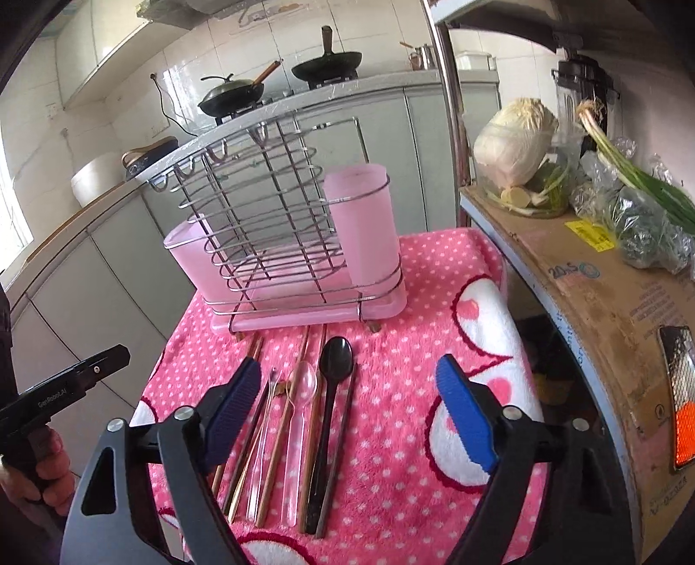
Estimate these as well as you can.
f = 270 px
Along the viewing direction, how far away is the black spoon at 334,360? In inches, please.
About 11 inches.

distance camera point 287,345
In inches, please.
About 13 inches.

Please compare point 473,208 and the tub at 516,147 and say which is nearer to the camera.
The tub at 516,147.

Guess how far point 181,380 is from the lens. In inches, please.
About 12 inches.

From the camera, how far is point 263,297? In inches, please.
About 13 inches.

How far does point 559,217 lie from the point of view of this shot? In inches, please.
About 13 inches.

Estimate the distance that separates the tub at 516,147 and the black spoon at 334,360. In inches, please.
About 15 inches.

